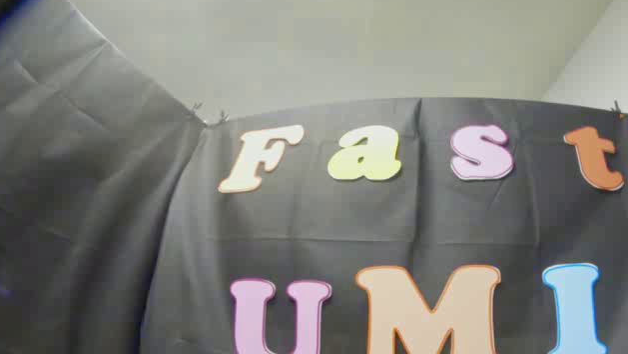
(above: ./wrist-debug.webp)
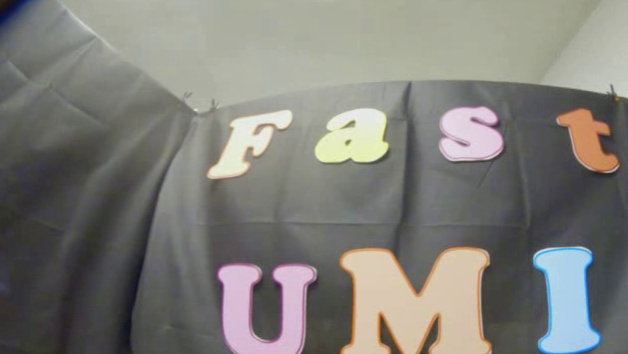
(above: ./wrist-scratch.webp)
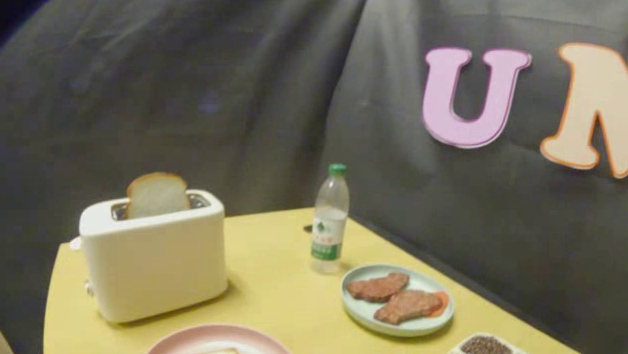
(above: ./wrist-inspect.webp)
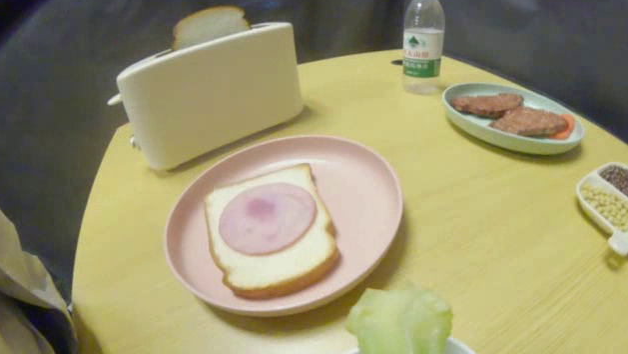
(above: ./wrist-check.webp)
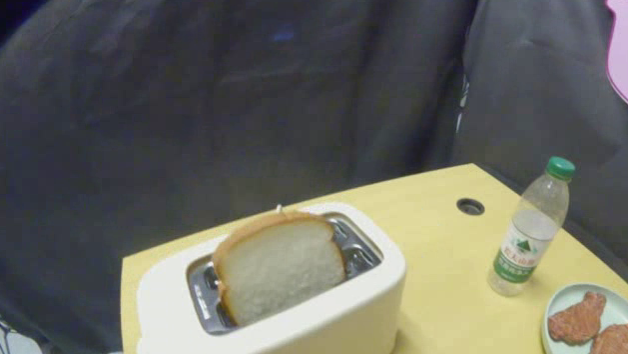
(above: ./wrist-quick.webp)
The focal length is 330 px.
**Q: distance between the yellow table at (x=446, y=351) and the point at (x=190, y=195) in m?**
Best guess: 0.640 meters.

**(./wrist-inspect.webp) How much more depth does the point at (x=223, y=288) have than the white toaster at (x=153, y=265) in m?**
The point at (x=223, y=288) sits 0.091 meters further back.

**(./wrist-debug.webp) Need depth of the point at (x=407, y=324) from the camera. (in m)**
I'd estimate 0.646 meters.

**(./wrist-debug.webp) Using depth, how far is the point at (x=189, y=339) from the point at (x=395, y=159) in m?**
~0.879 meters

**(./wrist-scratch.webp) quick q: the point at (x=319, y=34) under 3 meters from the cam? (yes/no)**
Yes

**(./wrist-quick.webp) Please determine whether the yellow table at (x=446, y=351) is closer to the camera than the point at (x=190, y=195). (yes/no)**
Yes

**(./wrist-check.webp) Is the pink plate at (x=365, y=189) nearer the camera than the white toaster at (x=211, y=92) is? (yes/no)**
Yes

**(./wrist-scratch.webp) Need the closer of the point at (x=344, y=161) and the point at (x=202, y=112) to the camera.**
The point at (x=344, y=161) is closest.

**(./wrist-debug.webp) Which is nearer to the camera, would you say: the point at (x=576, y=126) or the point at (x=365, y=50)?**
The point at (x=576, y=126) sits closer.

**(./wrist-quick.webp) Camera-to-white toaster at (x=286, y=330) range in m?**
About 0.184 meters from the camera.

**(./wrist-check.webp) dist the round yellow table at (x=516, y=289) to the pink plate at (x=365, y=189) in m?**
About 0.167 meters.

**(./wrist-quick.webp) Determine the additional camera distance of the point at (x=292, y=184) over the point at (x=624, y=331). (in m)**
By about 0.554 meters.

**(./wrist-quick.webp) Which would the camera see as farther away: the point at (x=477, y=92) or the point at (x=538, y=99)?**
The point at (x=477, y=92).

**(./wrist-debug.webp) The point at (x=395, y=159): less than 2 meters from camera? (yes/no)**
Yes

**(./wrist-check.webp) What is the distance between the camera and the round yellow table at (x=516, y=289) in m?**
0.200 meters, roughly.

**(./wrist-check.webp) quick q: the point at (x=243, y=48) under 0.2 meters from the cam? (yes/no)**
No

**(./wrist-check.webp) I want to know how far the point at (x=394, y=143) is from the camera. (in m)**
Looks like 0.392 meters.

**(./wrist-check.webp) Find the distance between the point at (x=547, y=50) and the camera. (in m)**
Its depth is about 0.503 meters.

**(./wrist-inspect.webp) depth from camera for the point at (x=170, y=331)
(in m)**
Roughly 0.414 meters.

